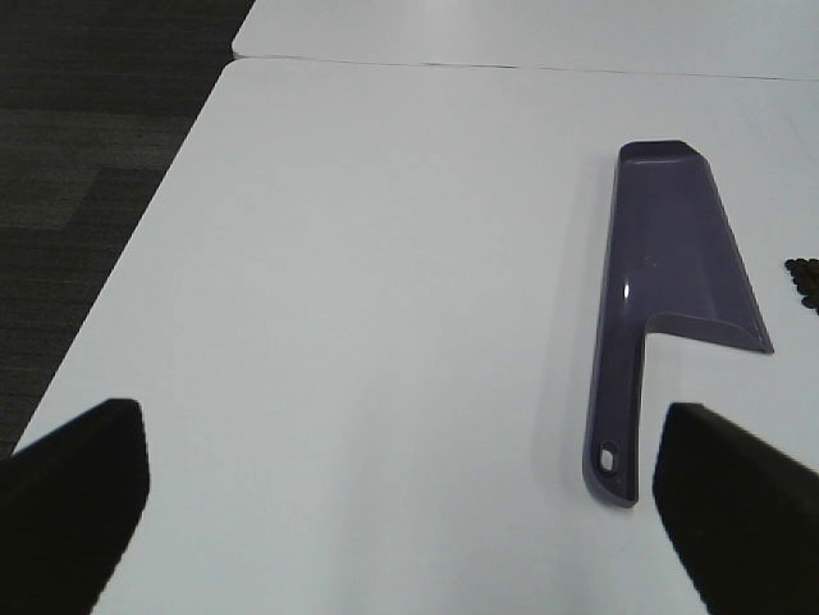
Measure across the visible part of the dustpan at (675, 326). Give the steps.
Real span ~ 11.6 cm
Edge pixels: (599, 318), (768, 337)
Span in the image = sqrt((768 - 599)**2 + (337 - 318)**2) = 170 px
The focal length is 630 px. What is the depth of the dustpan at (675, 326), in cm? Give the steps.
Depth = focal length * real span / span in the image = 630 * 11.6 / 170 = 43.0 cm
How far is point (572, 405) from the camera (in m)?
0.404
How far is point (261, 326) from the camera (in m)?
0.445
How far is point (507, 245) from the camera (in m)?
0.495
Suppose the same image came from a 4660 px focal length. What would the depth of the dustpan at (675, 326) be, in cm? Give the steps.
Depth = focal length * real span / span in the image = 4660 * 11.6 / 170 = 318.0 cm
